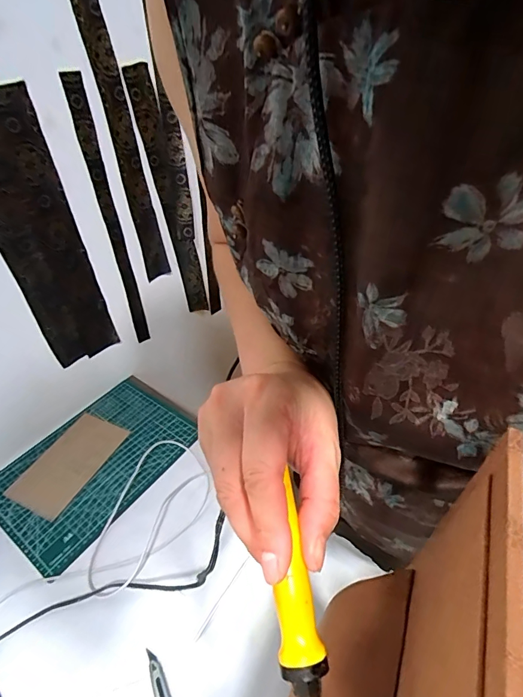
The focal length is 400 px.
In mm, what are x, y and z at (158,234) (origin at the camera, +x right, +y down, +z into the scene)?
(-190, -212, 744)

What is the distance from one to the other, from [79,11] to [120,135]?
148 millimetres

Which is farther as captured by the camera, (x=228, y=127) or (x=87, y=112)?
(x=87, y=112)

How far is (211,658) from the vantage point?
18.11 inches

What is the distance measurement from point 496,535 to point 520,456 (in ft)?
0.114

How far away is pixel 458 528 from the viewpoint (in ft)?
0.607

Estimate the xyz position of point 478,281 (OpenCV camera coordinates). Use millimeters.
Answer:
(90, -28, 167)

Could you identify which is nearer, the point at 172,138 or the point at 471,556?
the point at 471,556

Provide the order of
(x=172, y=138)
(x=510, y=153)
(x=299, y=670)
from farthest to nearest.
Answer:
(x=172, y=138)
(x=299, y=670)
(x=510, y=153)

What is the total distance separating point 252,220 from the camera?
0.733ft

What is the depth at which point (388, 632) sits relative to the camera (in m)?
0.226

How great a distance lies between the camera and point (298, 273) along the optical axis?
22.6 centimetres

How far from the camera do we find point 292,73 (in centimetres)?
17.8

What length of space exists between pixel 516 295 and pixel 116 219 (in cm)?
63.8

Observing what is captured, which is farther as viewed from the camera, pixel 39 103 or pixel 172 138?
pixel 172 138

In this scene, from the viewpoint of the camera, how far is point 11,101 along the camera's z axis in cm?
50.3

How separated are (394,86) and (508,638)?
0.182m

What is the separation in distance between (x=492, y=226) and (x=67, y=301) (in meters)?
0.649

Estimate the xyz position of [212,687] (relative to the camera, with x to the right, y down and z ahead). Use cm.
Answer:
(-5.3, 37.0, 43.9)

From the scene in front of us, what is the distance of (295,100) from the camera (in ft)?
0.603

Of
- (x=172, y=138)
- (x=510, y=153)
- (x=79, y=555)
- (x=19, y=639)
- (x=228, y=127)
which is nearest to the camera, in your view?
(x=510, y=153)

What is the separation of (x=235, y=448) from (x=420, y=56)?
0.573ft

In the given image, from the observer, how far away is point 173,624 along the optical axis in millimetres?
493
